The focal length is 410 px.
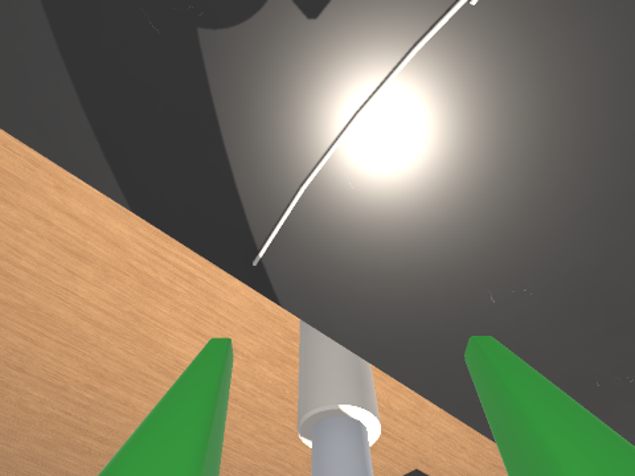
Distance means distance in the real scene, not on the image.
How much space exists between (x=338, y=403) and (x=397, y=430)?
4.900 ft

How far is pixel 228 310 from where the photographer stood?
1.364 m

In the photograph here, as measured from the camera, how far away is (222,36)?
249 mm

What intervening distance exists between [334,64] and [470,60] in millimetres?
85

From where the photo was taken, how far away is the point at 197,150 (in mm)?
288

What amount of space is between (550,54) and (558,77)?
0.053 feet

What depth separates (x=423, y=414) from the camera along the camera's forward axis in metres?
1.675

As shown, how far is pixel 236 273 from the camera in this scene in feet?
1.139

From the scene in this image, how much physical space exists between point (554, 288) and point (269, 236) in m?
0.247

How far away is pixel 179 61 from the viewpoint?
256 mm

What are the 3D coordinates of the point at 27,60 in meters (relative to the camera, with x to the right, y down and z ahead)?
(-0.190, -0.117, 0.252)

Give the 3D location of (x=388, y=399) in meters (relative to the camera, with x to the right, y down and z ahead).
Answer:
(0.274, 0.638, 1.625)

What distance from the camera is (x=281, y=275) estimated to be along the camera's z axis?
0.350 meters

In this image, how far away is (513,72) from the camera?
0.267 metres

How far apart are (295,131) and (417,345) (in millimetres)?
238

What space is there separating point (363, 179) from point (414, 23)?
0.104 meters

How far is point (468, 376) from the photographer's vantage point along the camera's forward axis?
1.381ft

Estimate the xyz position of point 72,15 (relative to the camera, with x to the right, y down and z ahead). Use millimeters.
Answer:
(-152, -138, 239)
